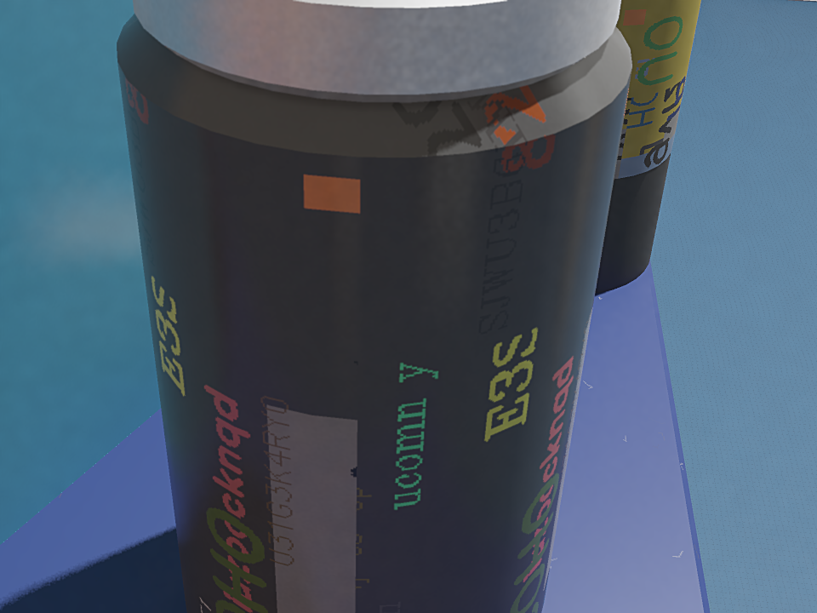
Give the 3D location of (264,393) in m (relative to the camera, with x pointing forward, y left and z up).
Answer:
(0.162, 0.021, -0.013)

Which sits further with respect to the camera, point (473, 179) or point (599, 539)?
point (599, 539)

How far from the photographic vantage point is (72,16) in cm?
21.6

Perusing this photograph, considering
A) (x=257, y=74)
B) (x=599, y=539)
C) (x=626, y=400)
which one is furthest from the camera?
(x=626, y=400)

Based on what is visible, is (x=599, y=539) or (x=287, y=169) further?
(x=599, y=539)

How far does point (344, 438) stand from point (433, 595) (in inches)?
1.57

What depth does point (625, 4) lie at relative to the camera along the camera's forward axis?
28.3 cm

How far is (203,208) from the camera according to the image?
148 mm

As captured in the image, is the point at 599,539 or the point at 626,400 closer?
the point at 599,539

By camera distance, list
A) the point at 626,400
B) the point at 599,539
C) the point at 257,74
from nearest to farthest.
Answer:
the point at 257,74, the point at 599,539, the point at 626,400

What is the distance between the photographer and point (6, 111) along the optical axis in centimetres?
20.8

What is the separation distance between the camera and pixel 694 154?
211.8 cm

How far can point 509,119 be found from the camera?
0.14 metres

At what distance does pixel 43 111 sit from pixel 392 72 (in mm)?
110

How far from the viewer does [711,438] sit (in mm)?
1456

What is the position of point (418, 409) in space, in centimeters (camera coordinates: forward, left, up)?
(16.1, -0.1, -1.5)

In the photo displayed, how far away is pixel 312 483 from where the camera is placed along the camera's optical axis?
6.67 inches

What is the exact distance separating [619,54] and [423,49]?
1.62 inches

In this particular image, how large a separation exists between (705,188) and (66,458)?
6.155ft

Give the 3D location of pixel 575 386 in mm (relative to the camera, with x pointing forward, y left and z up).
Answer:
(188, -29, -14)

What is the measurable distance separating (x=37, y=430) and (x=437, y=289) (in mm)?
134

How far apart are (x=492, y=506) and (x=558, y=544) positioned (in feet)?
0.26

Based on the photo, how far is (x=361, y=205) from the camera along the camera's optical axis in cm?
14.0
